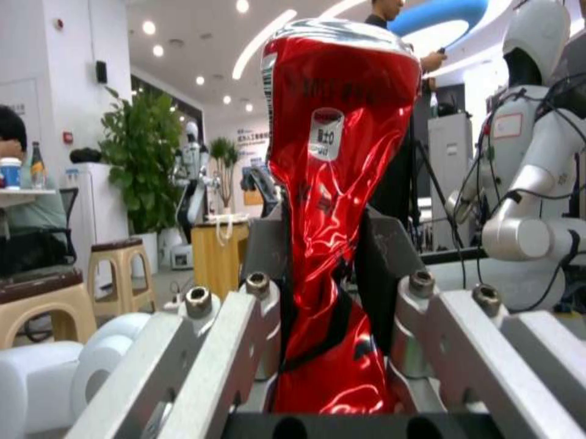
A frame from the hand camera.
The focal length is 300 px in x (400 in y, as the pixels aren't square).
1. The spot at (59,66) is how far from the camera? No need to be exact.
3.1 metres.
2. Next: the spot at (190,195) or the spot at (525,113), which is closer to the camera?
The spot at (525,113).
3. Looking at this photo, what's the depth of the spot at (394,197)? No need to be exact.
1.7 metres.
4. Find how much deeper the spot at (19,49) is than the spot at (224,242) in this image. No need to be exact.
0.9 metres.
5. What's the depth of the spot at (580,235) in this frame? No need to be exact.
0.8 metres.
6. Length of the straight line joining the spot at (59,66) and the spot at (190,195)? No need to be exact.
1.6 metres.
